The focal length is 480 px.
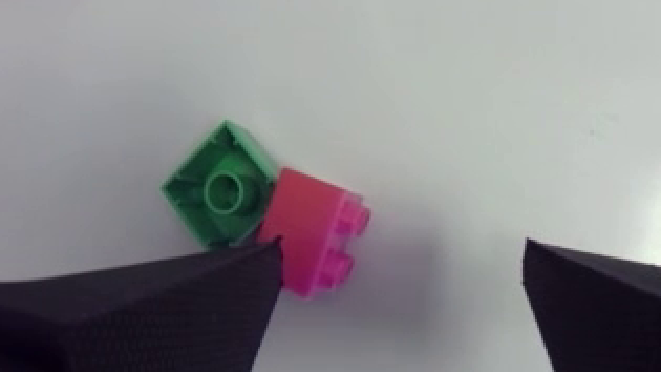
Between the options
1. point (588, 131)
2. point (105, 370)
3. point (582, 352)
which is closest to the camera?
point (105, 370)

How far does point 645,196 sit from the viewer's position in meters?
0.135

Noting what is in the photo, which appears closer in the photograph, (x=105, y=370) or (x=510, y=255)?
(x=105, y=370)

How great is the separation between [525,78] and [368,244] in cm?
7.6

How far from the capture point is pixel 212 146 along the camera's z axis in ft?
0.483

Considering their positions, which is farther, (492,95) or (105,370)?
(492,95)

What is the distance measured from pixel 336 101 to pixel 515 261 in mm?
79

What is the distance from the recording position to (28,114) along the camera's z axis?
7.55 inches

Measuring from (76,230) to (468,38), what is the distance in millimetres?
171

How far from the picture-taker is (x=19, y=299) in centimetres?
5.3

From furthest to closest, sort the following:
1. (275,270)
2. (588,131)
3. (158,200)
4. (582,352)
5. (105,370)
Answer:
(158,200)
(588,131)
(275,270)
(582,352)
(105,370)

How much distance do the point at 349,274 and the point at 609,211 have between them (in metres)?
0.088

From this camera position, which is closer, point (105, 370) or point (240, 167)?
point (105, 370)

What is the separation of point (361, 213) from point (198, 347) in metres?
0.074

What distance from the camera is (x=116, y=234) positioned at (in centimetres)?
17.5

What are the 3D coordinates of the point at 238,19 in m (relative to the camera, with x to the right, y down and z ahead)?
(-0.036, -0.061, 0.170)

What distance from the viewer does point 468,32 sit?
15.2 centimetres

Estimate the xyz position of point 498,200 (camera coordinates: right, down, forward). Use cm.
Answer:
(5.3, 0.5, 14.6)

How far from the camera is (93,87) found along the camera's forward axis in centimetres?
18.3

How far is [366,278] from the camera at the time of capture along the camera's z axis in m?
0.154

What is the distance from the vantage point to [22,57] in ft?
0.644

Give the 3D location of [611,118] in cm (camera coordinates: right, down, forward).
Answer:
(9.4, -2.1, 13.9)

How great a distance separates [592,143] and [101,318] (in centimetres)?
14.7
